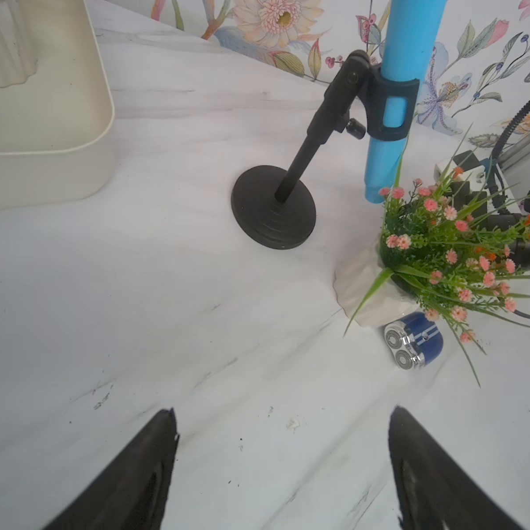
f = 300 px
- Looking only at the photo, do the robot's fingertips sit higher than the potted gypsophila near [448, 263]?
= no
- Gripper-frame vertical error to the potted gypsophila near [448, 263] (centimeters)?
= 3 down
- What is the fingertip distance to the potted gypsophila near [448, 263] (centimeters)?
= 21
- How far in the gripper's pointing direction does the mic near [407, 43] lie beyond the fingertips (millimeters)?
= 179
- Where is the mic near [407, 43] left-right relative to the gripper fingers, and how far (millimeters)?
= 84 right
